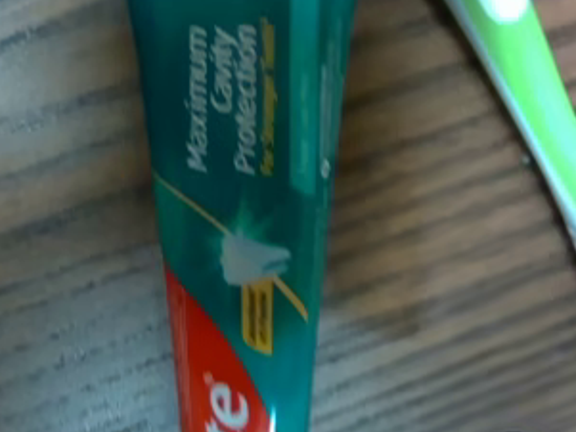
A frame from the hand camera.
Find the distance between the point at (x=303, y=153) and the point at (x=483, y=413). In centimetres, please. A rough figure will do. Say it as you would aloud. seven centimetres
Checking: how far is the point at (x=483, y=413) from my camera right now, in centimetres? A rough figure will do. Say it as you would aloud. thirteen centimetres
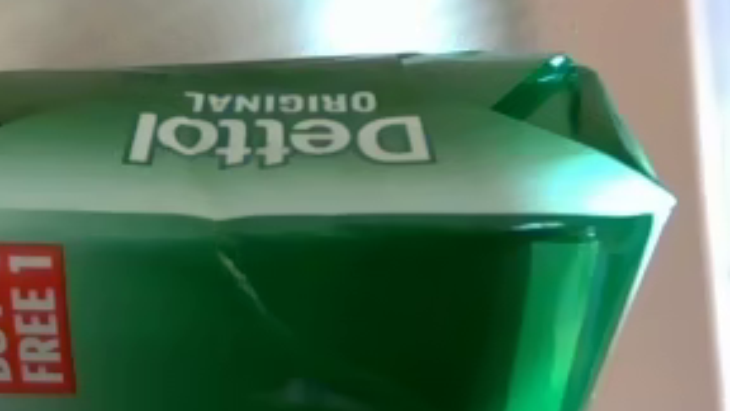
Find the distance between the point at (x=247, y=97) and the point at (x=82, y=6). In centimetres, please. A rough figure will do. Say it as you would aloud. sixteen centimetres
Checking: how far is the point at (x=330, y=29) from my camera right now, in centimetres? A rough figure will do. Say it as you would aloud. twenty-one centimetres
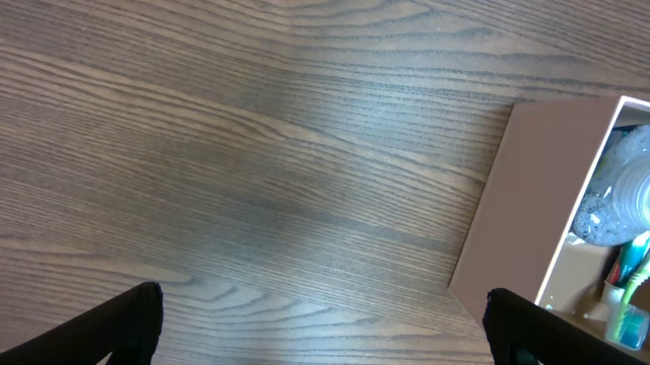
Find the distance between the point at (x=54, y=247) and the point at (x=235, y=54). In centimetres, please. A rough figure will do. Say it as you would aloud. twenty-four centimetres
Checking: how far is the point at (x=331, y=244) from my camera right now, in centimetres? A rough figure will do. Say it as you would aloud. thirty-one centimetres
